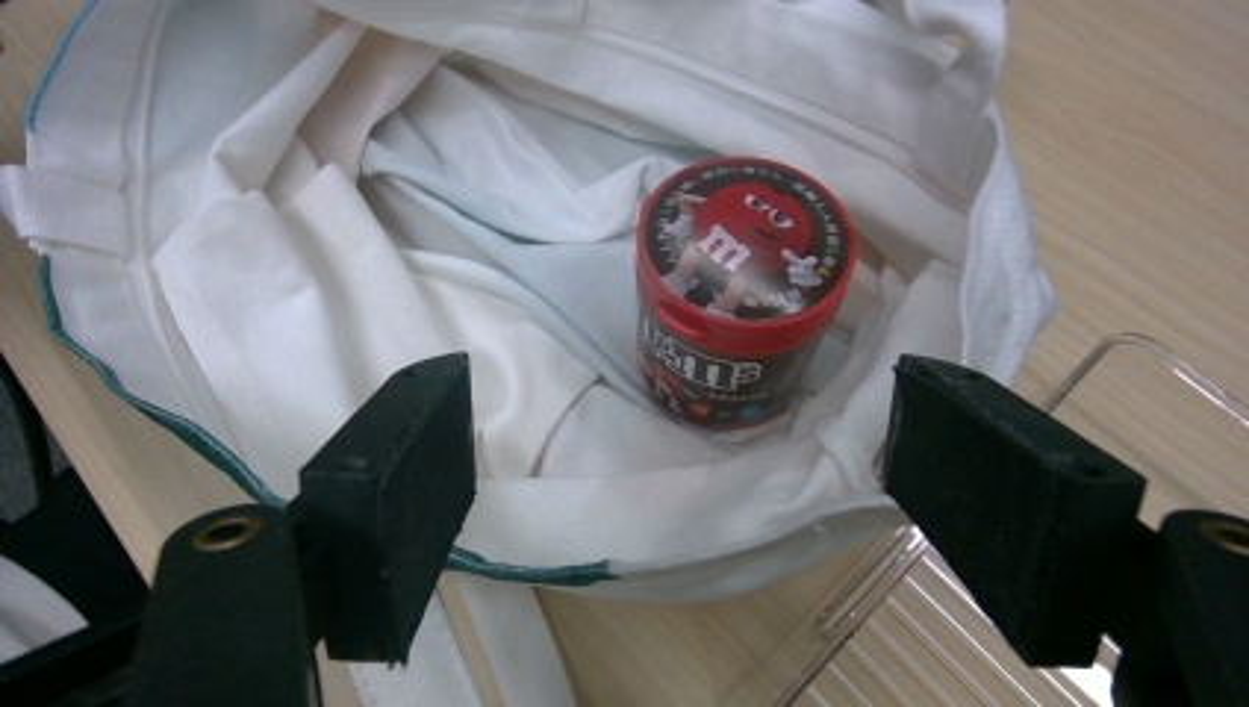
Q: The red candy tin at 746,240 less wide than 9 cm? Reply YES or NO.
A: YES
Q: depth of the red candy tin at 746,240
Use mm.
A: Close to 182 mm.
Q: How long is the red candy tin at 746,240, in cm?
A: 8.8 cm, roughly.
